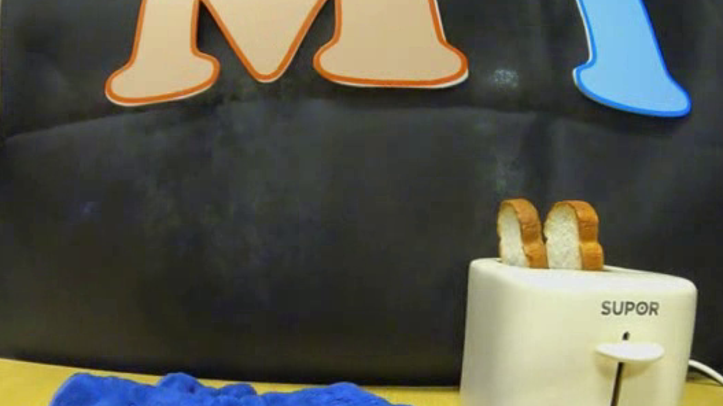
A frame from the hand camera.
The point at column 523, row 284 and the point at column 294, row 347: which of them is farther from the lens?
The point at column 294, row 347 is farther.
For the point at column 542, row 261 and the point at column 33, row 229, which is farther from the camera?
That's the point at column 33, row 229.
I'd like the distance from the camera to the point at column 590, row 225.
Close to 29.9 centimeters.
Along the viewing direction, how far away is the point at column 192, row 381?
About 42.5 centimeters from the camera.
